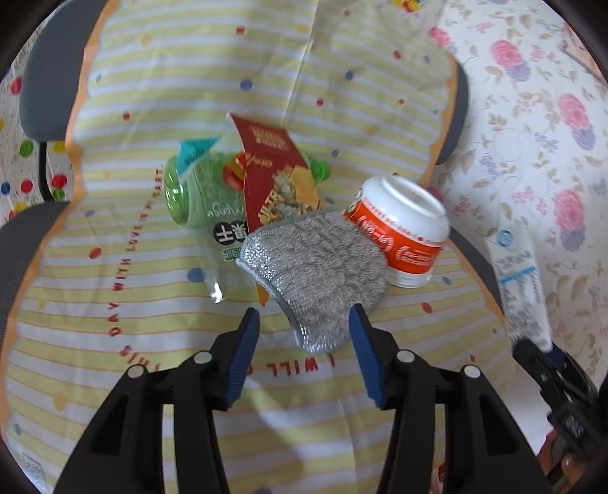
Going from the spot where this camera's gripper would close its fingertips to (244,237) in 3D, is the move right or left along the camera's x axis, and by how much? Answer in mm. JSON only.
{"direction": "left", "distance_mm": 42}

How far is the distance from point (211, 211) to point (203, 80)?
0.17m

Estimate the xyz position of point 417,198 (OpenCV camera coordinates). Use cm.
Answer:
(12.6, -6.4, 23.0)

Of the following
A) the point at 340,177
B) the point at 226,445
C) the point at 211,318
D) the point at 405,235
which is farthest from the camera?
the point at 340,177

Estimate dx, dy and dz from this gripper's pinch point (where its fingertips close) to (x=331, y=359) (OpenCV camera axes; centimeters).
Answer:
(2.0, 3.5, 1.7)

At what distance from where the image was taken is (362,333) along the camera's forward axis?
9.4 centimetres

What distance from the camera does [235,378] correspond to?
0.07 meters

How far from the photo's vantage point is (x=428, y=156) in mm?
357

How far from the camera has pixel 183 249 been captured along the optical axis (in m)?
0.18

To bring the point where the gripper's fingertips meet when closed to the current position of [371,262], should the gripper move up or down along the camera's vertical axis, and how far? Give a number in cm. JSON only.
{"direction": "up", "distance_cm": 2.9}

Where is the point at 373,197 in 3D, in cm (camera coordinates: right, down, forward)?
(7.1, -5.9, 22.5)

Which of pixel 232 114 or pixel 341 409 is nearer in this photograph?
pixel 341 409

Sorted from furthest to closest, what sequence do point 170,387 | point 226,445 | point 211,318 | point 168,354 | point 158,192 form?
point 158,192, point 211,318, point 168,354, point 226,445, point 170,387

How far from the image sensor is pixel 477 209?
0.53 m

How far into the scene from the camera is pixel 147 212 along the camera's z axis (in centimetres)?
21.1

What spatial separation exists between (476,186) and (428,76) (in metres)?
0.40

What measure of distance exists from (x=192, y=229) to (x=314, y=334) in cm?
14.9

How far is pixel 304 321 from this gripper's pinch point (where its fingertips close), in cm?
0.4

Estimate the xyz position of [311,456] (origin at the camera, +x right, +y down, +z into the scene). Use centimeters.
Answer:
(0.5, 12.0, 10.3)

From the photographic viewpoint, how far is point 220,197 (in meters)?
0.17

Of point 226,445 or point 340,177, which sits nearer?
point 226,445

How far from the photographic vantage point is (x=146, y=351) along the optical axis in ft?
0.37

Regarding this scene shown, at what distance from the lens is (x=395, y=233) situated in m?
0.21

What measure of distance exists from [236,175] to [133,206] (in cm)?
14.4

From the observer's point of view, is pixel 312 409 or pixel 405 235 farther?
pixel 405 235

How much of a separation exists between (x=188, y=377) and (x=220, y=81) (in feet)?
0.89

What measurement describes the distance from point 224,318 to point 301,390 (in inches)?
2.70
